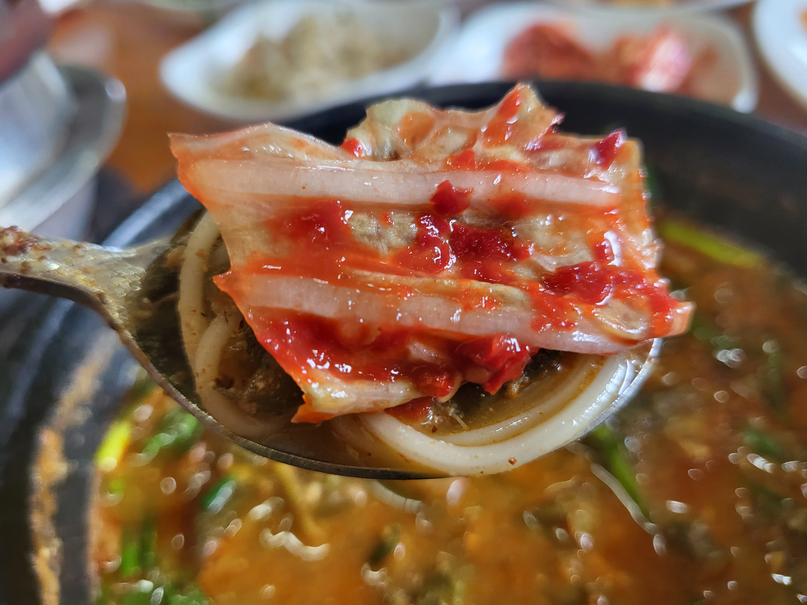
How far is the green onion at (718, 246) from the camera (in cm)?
17.9
